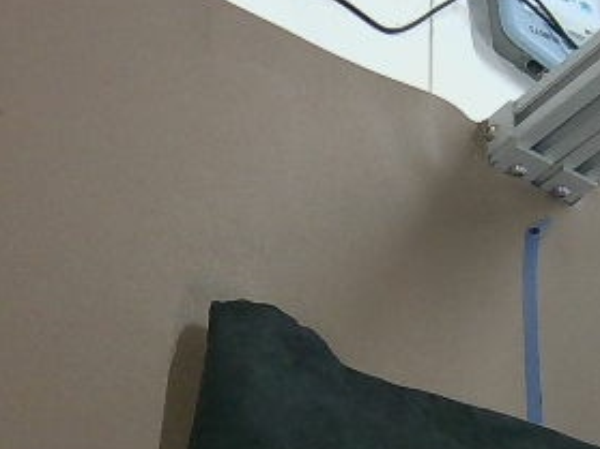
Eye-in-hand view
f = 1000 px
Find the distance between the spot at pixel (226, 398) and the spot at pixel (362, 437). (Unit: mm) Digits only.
66
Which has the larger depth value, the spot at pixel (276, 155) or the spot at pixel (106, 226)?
spot at pixel (276, 155)
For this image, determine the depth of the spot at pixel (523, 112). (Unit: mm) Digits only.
537
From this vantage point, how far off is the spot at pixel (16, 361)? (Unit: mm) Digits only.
365
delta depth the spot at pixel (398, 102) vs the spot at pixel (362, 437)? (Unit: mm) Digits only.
124
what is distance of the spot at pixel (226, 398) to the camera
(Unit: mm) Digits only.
384
